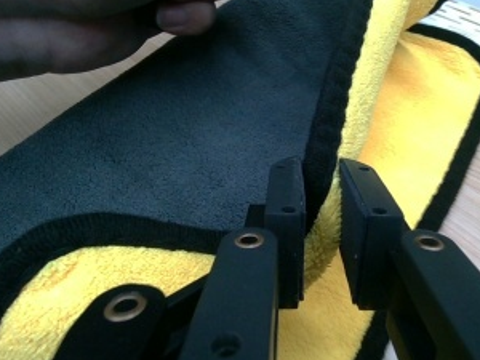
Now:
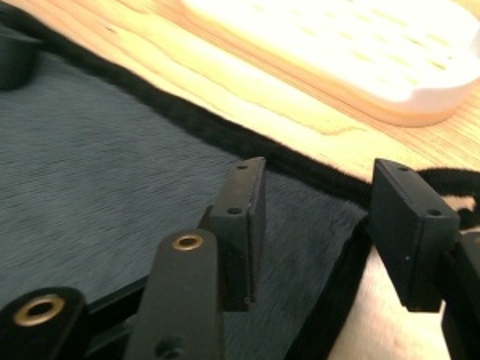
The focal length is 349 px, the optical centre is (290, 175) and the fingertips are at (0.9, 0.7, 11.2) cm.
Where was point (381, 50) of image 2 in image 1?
[479, 29]
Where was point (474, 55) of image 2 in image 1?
out of view
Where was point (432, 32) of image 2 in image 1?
out of view
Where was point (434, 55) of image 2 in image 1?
out of view
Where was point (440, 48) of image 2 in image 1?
out of view
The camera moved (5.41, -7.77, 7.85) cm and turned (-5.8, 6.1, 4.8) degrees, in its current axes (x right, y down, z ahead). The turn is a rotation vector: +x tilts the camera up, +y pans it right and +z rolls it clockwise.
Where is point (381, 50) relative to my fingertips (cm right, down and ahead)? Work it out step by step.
In image 1: (479, 29)
Lens distortion: small
Without the rotation = (479, 29) rotated by (5.8, -6.1, -4.8) degrees = (427, -20)
Parallax in y = -20 - 50 = -70 px
Pixels from centre = -20 - 175 = -195 px
Depth = (focal length * move down - pixels from centre * move ahead) / parallax = (349 * (-7.77) - (-195) * 7.85) / (-70) = (-2711.73 - (-1530.75)) / (-70) = -1180.98 / (-70) = 16.9 cm
Right of the camera = (x - centre x) * depth / focal length = (381 - 290) * 16.9 / 349 = 4.4 cm
Down from the camera = (y - centre y) * depth / focal length = (50 - 175) * 16.9 / 349 = -6.1 cm
Offset = (right, down, depth) - fingertips = (4.4, -6.1, 16.9) - (0.9, 0.7, 11.2) = (3.5, -6.8, 5.7) cm
If I closed now, would that point be between the fingertips? no
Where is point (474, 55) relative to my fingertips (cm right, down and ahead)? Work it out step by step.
In image 1: out of view, so can't triangulate
Depth by eye ~ 14.2 cm
Right of the camera = (x - centre x) * depth / focal length = (474 - 290) * 14.2 / 349 = 7.5 cm
Down from the camera = (y - centre y) * depth / focal length = (55 - 175) * 14.2 / 349 = -4.9 cm
Offset = (right, down, depth) - fingertips = (7.5, -4.9, 14.2) - (0.9, 0.7, 11.2) = (6.6, -5.6, 3.0) cm
If I closed now, would that point be between the fingertips? no
